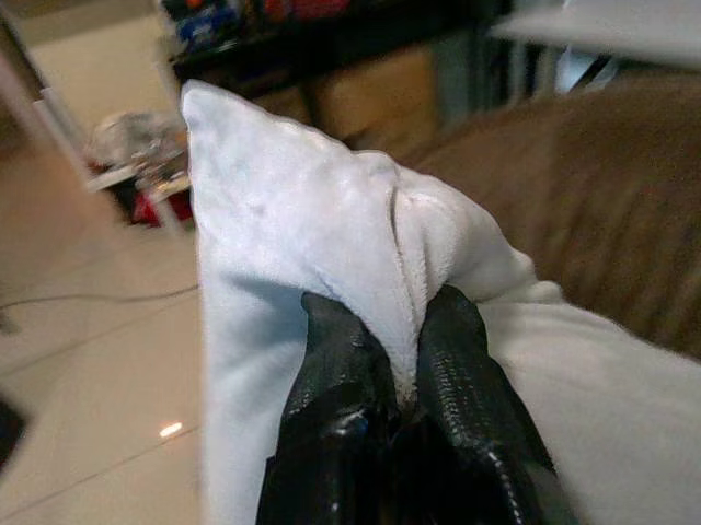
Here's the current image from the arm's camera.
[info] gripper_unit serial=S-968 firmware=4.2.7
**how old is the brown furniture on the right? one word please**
unknown

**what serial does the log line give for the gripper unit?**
S-968

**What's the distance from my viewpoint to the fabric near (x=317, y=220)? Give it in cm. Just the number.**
9.4

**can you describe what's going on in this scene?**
a black two-fingered gripper is pinching a piece of soft white cloth-like material next to something brown that looks like a couch. behind it there's a shiny tiled floor with a cable running across it. some blurry clutter and furniture fill the background.

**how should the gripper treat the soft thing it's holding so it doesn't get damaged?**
grip gently, don't yank it

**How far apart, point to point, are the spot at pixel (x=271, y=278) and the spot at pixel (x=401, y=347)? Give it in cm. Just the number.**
3.9

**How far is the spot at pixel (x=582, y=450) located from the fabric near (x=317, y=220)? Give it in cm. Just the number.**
7.2

